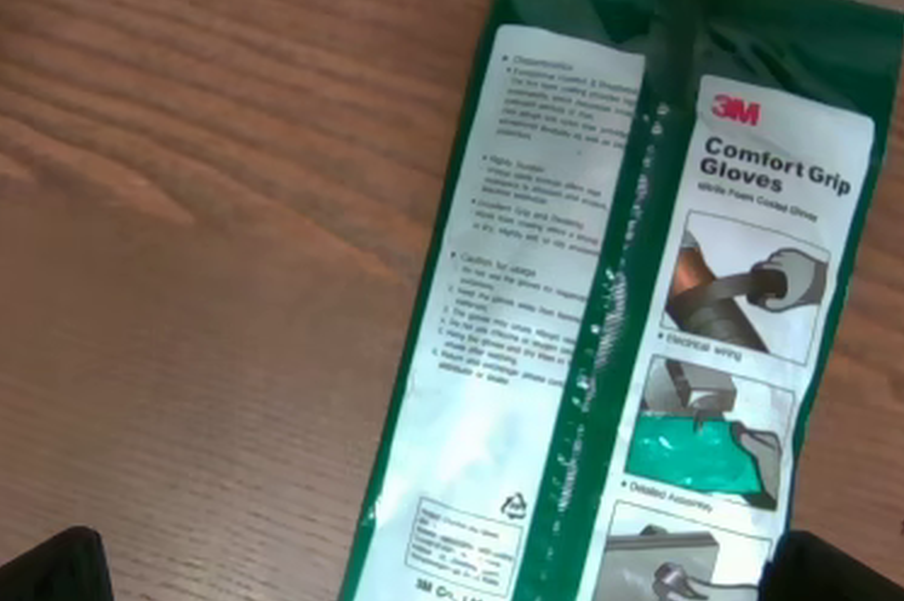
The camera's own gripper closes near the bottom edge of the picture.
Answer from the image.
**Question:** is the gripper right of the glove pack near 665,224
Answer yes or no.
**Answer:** no

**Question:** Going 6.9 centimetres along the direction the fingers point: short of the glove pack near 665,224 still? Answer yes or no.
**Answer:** yes

